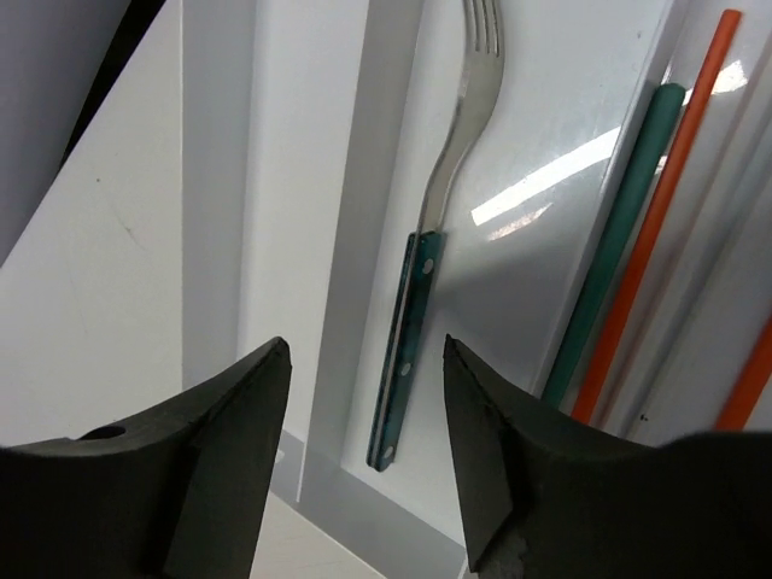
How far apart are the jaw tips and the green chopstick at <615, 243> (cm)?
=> Something like 8.3 cm.
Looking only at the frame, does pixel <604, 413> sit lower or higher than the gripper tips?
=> In the frame, pixel <604, 413> appears lower than the gripper tips.
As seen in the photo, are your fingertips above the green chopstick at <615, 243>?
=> No.
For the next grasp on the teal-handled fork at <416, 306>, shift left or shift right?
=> From what I can see, right.
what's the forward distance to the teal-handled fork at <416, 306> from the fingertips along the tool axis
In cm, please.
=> 3.3 cm in the pointing direction.
